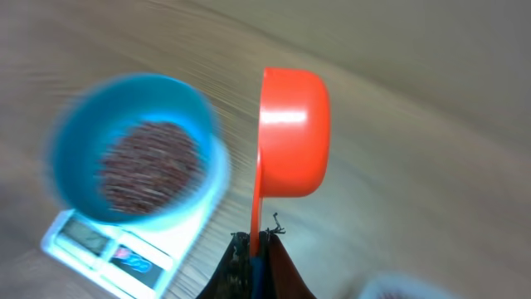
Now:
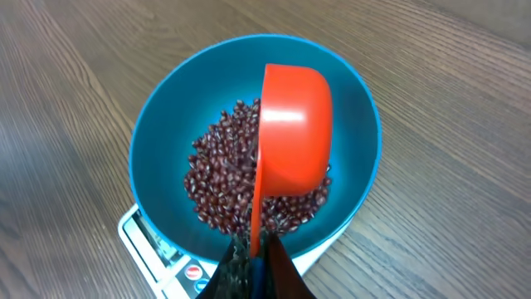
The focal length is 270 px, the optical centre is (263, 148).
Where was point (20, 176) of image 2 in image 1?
out of view
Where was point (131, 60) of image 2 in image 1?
[15, 104]
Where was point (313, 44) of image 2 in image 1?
[168, 77]
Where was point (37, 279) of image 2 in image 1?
out of view
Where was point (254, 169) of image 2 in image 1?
[149, 167]
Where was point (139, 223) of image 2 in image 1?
[66, 235]
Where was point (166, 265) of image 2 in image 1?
[98, 255]
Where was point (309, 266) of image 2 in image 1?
[202, 220]
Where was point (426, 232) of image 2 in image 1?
hidden
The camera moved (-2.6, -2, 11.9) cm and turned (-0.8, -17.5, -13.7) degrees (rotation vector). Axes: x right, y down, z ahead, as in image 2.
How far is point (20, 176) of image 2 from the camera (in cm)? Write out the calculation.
In image 1: out of view, so can't triangulate
Estimated depth ≈ 32.2 cm
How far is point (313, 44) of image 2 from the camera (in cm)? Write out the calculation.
In image 1: (168, 77)
Lens distortion: small
Without the rotation = (168, 77) rotated by (0.8, 17.5, 13.7) degrees = (272, 66)
Disparity in x = 272 - 313 = -41 px
Pixels from centre = 272 - 263 = 9 px
Depth = (focal length · move right - pixels from centre · move ahead) / disparity = (270 · (-2.6) - 9 · 11.9) / (-41) = (-702 - 107.1) / (-41) = -809.1 / (-41) = 19.7 cm
